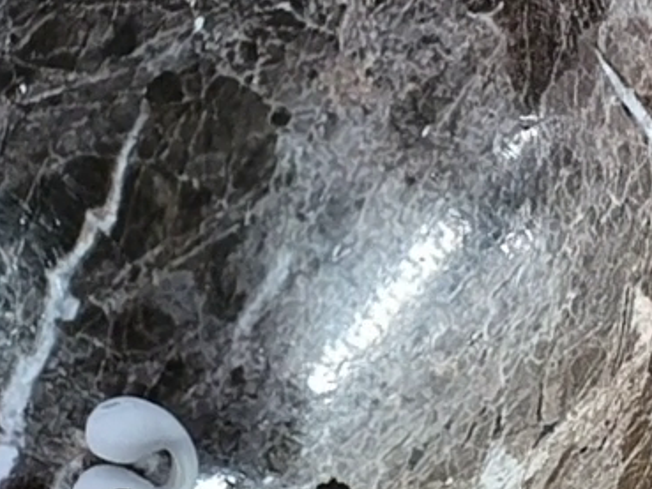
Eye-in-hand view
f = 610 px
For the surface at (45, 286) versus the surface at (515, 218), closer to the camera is the surface at (45, 286).
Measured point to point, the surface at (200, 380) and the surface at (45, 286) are three centimetres apart.
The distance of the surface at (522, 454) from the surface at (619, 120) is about eight centimetres.
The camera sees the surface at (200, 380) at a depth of eleven centimetres.
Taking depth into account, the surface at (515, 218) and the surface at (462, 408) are four centimetres apart.
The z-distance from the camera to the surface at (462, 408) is thirteen centimetres.
